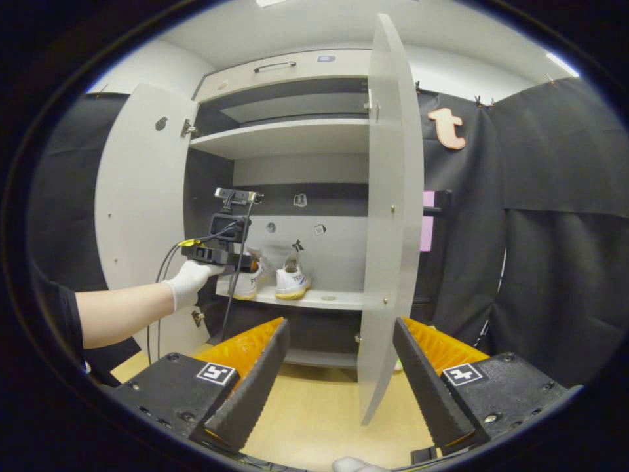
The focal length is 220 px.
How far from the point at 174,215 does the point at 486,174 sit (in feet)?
3.996

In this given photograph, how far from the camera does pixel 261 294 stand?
501 mm

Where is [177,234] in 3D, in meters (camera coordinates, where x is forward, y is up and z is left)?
(0.477, 0.008, 0.368)

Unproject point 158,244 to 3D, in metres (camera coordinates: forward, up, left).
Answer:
(0.404, -0.020, 0.379)

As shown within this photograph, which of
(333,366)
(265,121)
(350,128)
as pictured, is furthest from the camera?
(265,121)

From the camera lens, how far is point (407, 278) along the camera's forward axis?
159 millimetres

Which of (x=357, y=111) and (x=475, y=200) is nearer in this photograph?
(x=357, y=111)

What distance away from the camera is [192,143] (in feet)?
1.464

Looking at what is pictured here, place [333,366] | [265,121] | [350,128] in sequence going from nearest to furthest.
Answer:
1. [350,128]
2. [333,366]
3. [265,121]

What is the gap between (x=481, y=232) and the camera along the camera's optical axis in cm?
75.7

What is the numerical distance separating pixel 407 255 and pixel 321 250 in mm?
614

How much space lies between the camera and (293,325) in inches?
27.99

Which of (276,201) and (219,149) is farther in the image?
(276,201)

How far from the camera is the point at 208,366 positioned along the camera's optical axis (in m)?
0.068

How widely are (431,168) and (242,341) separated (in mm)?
975

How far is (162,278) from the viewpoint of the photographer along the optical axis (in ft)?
1.355

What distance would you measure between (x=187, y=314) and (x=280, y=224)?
1.589 ft

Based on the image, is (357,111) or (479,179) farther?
(479,179)

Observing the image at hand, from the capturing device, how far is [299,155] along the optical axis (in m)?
0.722

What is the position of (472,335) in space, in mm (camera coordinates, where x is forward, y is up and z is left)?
(829, -661, -901)

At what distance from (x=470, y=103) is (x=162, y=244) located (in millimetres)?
1432

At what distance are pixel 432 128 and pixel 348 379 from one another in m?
1.229

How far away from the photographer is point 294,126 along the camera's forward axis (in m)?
0.397
